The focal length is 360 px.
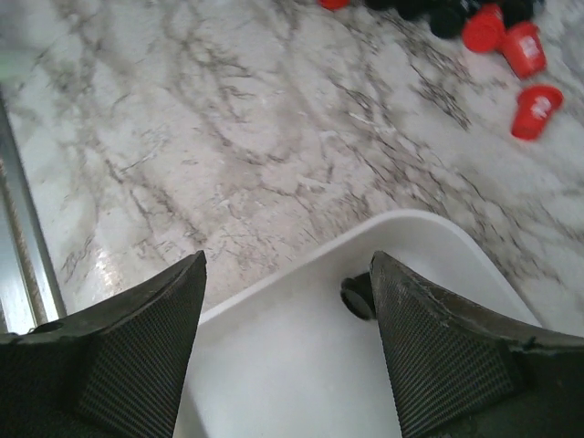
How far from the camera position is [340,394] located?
0.26 meters

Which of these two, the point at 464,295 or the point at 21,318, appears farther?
the point at 21,318

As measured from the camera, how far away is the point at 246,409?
25.4 cm

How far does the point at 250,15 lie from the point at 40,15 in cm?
23.2

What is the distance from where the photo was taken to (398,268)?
0.400 feet

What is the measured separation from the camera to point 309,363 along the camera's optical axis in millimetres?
263

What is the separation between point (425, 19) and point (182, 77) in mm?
265

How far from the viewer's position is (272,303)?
0.882 ft

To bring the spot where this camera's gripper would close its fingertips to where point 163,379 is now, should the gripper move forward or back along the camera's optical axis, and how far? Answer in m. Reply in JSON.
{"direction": "back", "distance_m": 0.048}

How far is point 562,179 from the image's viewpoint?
0.32 m

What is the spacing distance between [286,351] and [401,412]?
6.46 inches

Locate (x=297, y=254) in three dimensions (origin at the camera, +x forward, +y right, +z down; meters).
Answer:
(0.295, 0.003, 0.027)

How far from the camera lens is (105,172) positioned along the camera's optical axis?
1.058ft

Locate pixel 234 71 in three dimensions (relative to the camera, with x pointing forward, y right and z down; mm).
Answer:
(361, -60, -151)

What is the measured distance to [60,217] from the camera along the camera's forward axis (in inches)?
12.14

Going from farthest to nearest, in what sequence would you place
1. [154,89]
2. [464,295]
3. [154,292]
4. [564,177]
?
[154,89] > [564,177] > [464,295] > [154,292]

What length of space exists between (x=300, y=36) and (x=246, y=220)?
0.21 m

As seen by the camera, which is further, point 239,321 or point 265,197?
point 265,197

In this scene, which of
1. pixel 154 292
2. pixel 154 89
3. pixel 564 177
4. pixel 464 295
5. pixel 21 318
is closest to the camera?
pixel 154 292

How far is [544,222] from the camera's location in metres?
0.30

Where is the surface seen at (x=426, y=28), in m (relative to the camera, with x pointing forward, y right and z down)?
(0.378, 0.141, -0.205)

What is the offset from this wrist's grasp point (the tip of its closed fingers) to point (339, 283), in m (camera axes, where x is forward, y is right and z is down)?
(0.134, 0.042, 0.031)

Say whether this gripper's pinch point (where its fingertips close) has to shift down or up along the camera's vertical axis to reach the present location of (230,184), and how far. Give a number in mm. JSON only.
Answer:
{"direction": "up", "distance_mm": 50}

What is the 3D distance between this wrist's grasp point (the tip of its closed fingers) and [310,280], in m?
0.13

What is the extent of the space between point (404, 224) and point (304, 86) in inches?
7.33

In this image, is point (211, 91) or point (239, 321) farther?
point (211, 91)

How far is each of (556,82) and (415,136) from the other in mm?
161
